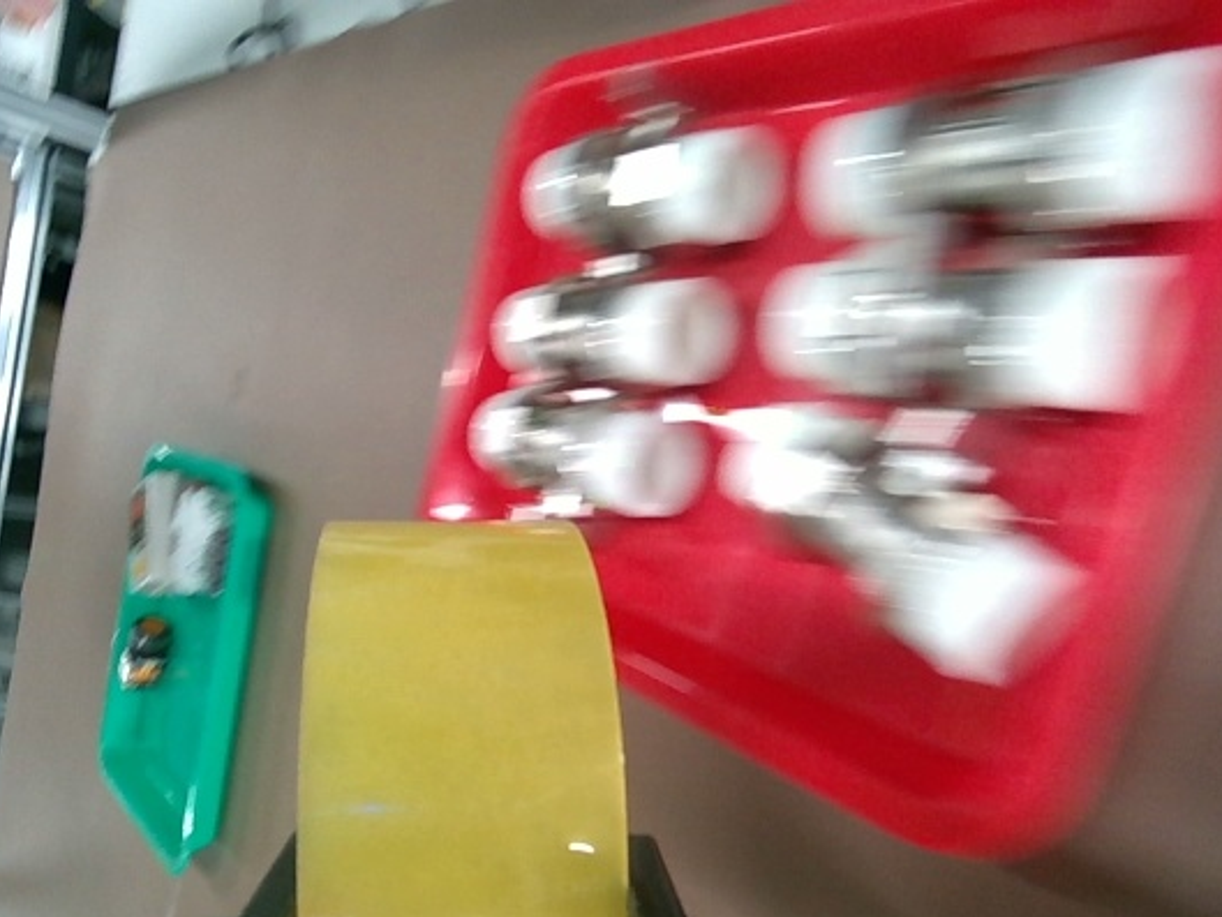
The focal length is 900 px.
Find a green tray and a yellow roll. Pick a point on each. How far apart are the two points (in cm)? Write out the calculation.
Green tray: pixel (167, 744), depth: about 81.9 cm
Yellow roll: pixel (458, 772), depth: about 11.7 cm
Offset in the image plane: about 36.1 cm
Depth offset = 81.9 - 11.7 = 70.2 cm
Distance = sqrt(offset in the image plane^2 + depth offset^2) = sqrt(36.1^2 + 70.2^2) = 78.9 cm
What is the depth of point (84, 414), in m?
1.164
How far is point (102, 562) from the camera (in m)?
1.039
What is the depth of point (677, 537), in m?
0.380
